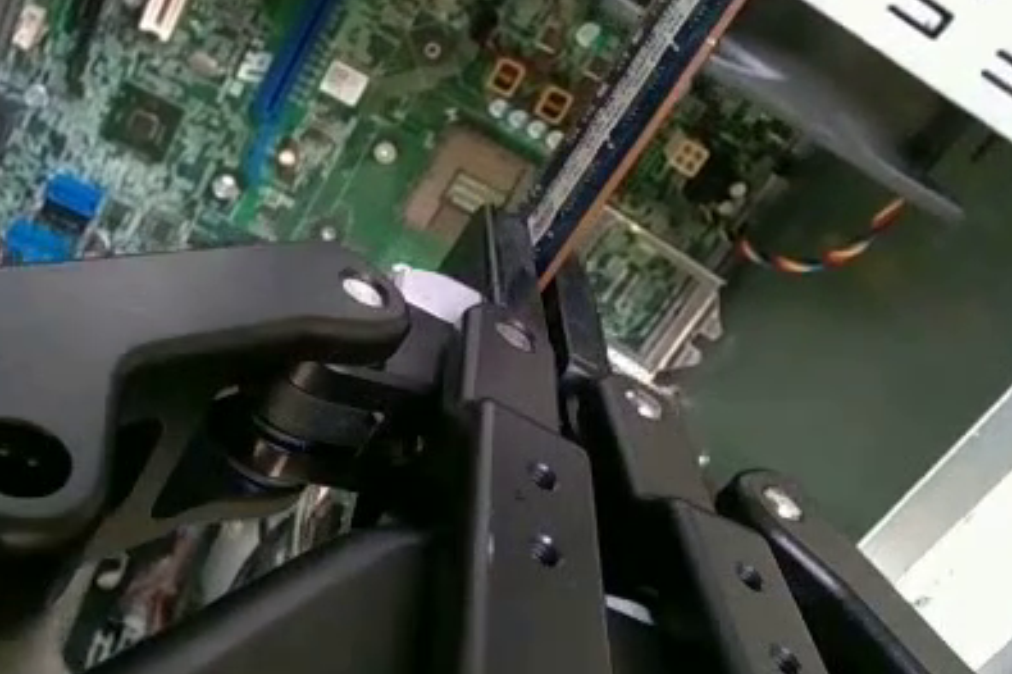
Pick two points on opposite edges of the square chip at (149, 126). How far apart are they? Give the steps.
Actual size ~ 2.2 cm
Edges: (111, 107), (173, 138)
Size in pixels = sqrt((173 - 111)**2 + (138 - 107)**2) = 69 px
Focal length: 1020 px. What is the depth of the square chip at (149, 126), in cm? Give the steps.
Depth = focal length * actual size / size in pixels = 1020 * 2.2 / 69 = 32.5 cm
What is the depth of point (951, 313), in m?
0.256
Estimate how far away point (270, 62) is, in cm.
32.7
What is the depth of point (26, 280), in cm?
8.2
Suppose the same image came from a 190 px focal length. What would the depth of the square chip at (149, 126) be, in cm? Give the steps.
Depth = focal length * actual size / size in pixels = 190 * 2.2 / 69 = 6.1 cm
